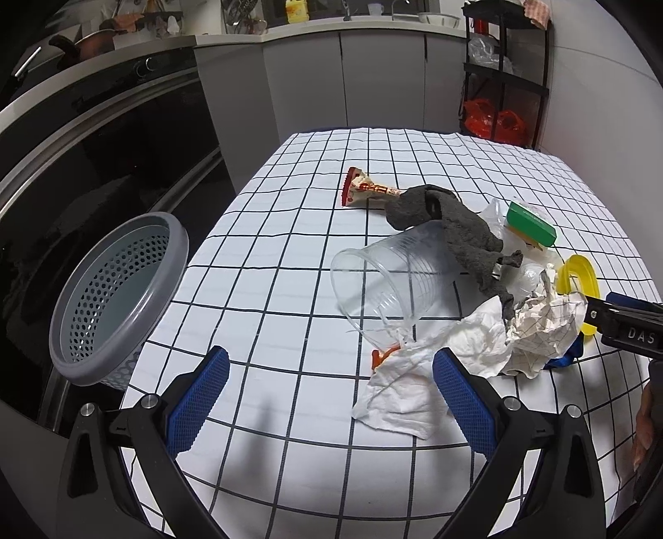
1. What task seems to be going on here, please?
Clearing litter off a table, it seems.
2. Which is nearer in depth, the red snack wrapper at pixel (x=365, y=191) or the white tissue at pixel (x=406, y=394)?
The white tissue
3. depth of the spot at pixel (x=351, y=408)
0.145 meters
4. Estimate how far the checked tablecloth at pixel (x=290, y=257) lies from the grey perforated basket at pixel (x=116, y=290) in the physical scene.
0.354 meters
5. Between the checked tablecloth at pixel (x=290, y=257) and the dark grey rag at pixel (x=452, y=228), which is at greater depth?
The checked tablecloth
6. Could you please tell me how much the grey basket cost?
I'm sorry, but the photo can't tell me what the basket cost.
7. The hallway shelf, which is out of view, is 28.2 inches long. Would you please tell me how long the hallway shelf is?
The hallway shelf is 28.2 inches long.
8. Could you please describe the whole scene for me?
A two-fingered gripper with blue pads is held over a table with a white and black grid pattern, where a clear plastic cup, a dark grey cloth, crumpled paper and other small items lie in a pile. A grey basket with holes sits at the left edge of the table. Grey kitchen cabinets, a dark oven and a black shelf unit can be seen in the background.
